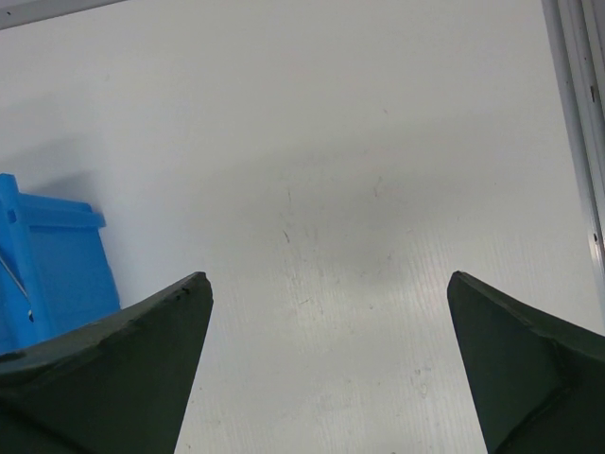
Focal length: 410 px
Between pixel (x=167, y=371) and pixel (x=102, y=306), what's closest to the camera? Answer in a sentence. Pixel (x=167, y=371) is in front.
How far from the camera would you say pixel (x=119, y=220) is? Tell me briefly. 17.8 inches from the camera.
Q: distance between pixel (x=167, y=371) and pixel (x=544, y=220)? Answer in a sentence. They're about 15.2 inches apart.
how far away is pixel (x=119, y=220) from pixel (x=102, y=306)
Tell me briefly. Estimated: 3.6 inches.
Camera-to-pixel (x=480, y=226) range? Tell me briefly. Approximately 15.3 inches.
what is distance of pixel (x=575, y=264) to the camera
Answer in a sentence. That's 14.7 inches.
Quick check: how far is pixel (x=480, y=226) from pixel (x=233, y=117)? Tell me briefly. Approximately 10.8 inches.
